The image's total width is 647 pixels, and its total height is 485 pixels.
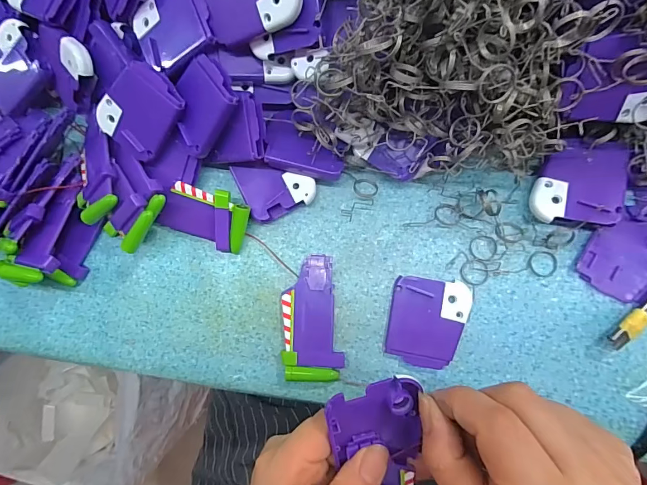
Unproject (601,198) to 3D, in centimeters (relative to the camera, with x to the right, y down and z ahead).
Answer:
(17.9, -2.9, 26.9)

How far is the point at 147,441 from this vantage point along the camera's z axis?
637mm

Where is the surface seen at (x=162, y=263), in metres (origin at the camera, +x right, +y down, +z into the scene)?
(-0.129, 0.017, 0.303)

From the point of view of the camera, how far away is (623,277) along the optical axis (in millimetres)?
279

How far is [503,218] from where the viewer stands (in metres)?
0.292

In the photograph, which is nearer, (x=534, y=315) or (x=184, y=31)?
(x=184, y=31)

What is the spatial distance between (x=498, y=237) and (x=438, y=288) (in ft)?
0.185

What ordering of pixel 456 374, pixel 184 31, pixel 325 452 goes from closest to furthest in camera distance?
pixel 325 452 < pixel 184 31 < pixel 456 374

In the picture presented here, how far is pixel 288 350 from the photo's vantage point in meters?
0.284

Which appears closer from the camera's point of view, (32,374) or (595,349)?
(595,349)

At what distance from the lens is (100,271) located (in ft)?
1.005

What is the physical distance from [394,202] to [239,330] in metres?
0.152

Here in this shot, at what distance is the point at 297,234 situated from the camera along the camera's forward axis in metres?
0.299

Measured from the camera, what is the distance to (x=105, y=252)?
307 mm

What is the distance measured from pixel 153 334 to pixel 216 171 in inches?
5.43

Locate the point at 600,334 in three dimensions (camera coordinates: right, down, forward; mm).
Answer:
(185, 62, 278)

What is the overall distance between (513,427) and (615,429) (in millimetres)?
157

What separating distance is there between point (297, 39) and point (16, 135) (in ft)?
0.765

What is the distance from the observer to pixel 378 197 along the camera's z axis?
0.977 ft

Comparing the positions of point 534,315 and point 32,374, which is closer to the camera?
point 534,315

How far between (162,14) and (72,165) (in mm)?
133

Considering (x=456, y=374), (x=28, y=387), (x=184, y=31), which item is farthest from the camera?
(x=28, y=387)

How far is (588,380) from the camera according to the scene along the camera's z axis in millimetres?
278
